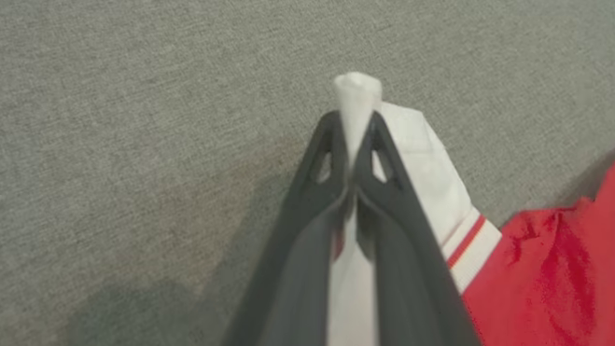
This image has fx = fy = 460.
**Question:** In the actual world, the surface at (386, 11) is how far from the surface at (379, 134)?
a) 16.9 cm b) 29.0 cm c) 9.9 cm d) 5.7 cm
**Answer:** a

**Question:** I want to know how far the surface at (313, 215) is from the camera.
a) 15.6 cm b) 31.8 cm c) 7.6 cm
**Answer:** c

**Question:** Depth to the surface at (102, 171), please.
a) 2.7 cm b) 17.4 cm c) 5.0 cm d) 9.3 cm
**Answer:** b

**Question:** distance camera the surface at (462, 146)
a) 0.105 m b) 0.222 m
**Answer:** b

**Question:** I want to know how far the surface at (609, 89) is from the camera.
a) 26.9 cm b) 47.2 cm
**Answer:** a

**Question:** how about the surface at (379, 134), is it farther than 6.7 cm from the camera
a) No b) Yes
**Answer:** b

